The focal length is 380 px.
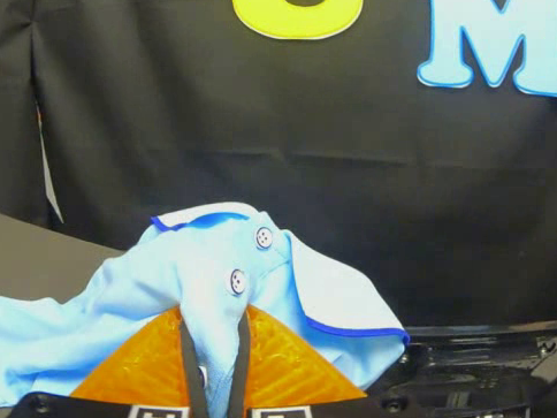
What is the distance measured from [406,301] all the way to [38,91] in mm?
1129

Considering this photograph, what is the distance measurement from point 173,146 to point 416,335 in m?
0.74

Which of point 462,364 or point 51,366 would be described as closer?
point 51,366

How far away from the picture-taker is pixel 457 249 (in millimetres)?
836

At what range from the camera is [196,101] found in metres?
0.81

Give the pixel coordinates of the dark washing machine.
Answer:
[479, 384]

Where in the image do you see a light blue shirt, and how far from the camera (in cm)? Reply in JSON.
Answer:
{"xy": [168, 291], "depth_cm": 14.0}

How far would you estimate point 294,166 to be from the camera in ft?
2.78

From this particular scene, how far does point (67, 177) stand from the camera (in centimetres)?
88.4

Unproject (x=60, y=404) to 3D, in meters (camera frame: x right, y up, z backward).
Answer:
(-0.046, -0.054, -0.064)

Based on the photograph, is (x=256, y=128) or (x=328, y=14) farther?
(x=256, y=128)

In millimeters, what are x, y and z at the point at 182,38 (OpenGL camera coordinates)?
(-205, 429, -730)

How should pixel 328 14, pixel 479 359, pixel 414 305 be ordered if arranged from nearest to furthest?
1. pixel 479 359
2. pixel 328 14
3. pixel 414 305

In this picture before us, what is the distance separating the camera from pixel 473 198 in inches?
30.30

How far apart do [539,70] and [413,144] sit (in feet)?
1.14

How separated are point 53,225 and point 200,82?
0.63m

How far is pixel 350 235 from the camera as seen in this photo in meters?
0.89

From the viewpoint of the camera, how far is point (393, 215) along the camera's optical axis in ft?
2.76

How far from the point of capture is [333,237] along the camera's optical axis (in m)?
0.91
